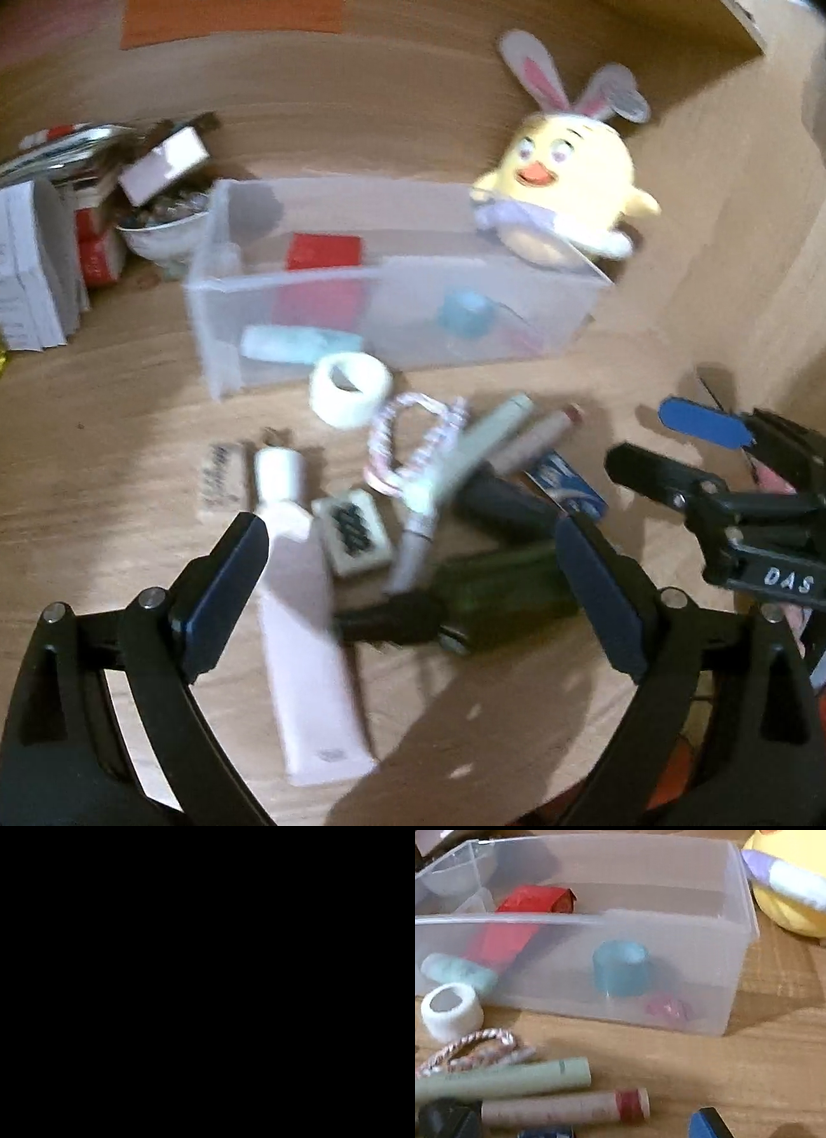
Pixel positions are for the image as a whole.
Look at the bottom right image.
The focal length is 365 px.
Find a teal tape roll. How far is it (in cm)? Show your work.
Location: (621, 968)
Opposite edges: (594, 969), (649, 967)
Size in the image = sqrt((649 - 594)**2 + (969 - 967)**2) = 55 px
Actual size ~ 3.1 cm
Depth = focal length * actual size / size in the image = 365 * 3.1 / 55 = 20.6 cm
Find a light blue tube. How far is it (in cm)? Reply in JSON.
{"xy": [459, 973], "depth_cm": 23.6}
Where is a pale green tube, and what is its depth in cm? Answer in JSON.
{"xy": [494, 1083], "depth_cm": 18.0}
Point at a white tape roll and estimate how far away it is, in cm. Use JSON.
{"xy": [451, 1011], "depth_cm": 21.7}
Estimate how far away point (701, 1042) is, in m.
0.21
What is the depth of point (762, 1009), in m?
0.22
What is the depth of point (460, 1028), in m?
0.22
